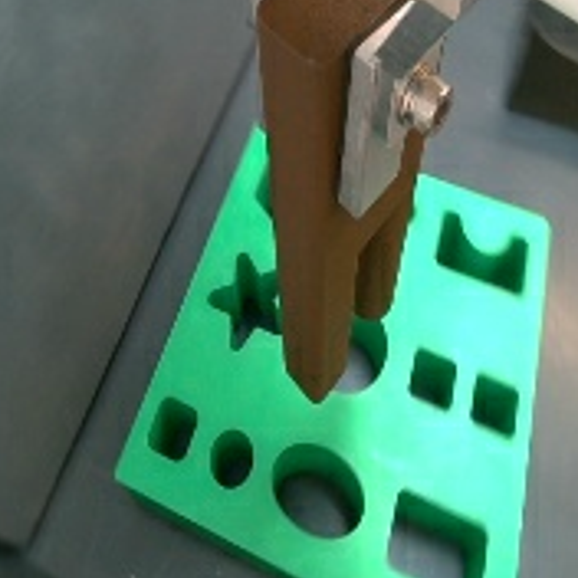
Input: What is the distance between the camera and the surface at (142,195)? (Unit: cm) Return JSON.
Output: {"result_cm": 41.6}
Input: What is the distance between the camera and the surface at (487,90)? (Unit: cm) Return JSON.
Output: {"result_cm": 48.9}
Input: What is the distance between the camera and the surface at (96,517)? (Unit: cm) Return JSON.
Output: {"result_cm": 35.5}
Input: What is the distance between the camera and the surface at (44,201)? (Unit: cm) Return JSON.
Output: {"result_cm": 36.1}
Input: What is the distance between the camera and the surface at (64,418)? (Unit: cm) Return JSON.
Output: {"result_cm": 36.5}
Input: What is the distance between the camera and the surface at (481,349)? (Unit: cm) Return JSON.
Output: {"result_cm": 33.7}
